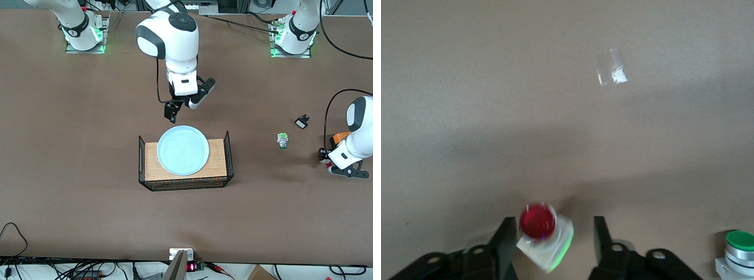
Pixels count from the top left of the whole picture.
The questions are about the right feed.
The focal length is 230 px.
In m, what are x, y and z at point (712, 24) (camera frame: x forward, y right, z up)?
(0.184, 0.118, 0.097)

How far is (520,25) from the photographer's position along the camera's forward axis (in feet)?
0.627

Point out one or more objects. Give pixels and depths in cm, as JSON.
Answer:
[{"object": "red-capped button", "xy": [538, 223], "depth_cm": 16.8}]

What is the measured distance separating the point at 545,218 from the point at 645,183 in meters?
0.099

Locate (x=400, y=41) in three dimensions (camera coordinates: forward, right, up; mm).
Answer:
(198, -149, 88)

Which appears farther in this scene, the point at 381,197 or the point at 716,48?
the point at 381,197

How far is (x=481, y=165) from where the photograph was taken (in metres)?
0.213

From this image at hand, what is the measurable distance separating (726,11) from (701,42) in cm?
2.9

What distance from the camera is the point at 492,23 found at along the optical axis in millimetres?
192

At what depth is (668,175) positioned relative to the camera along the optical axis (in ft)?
0.677

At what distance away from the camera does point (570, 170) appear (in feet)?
0.687

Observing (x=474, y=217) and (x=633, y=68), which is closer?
(x=633, y=68)

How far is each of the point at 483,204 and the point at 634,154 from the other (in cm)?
15.1

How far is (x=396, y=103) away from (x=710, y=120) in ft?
0.932

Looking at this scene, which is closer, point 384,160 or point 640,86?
point 640,86

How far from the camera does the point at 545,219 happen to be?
0.170m

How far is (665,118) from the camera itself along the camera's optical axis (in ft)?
0.650

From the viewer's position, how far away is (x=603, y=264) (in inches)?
3.78
